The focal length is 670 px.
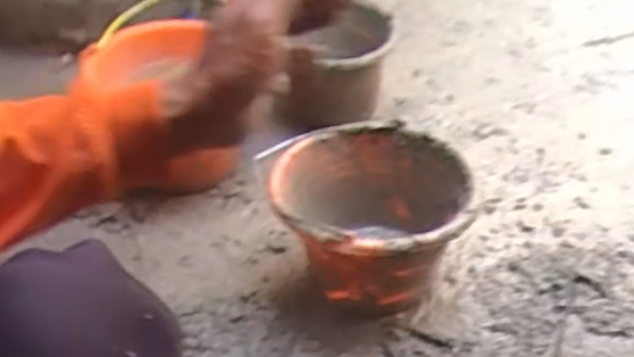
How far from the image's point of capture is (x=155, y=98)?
1.290 ft

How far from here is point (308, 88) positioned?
1090 mm

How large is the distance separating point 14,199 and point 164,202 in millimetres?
695

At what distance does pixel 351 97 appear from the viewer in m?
1.090

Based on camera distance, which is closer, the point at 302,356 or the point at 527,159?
the point at 302,356

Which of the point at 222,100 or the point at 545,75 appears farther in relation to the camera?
the point at 545,75

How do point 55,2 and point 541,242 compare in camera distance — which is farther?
point 55,2

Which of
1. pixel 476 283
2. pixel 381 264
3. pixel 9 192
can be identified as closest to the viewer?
pixel 9 192

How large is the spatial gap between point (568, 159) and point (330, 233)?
548mm

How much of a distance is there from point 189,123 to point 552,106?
3.391ft

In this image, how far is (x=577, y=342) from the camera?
739mm

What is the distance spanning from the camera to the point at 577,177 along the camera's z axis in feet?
3.431

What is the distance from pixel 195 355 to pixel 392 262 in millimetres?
263

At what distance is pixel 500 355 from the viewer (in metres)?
0.776

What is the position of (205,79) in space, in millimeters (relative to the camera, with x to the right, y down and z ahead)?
(-65, -58, 388)

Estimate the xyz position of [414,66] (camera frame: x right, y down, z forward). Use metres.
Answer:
(0.196, -0.226, 1.352)

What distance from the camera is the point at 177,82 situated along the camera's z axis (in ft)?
1.299

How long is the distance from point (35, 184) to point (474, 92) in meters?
1.032

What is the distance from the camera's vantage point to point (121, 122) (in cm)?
39.9

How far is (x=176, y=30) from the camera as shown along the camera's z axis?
1.019 meters

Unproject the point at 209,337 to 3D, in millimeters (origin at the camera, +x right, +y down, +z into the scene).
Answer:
(-133, 196, 833)

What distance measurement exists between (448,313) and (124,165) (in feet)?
1.798

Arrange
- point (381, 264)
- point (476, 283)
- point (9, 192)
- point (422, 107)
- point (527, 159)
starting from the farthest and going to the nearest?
point (422, 107), point (527, 159), point (476, 283), point (381, 264), point (9, 192)
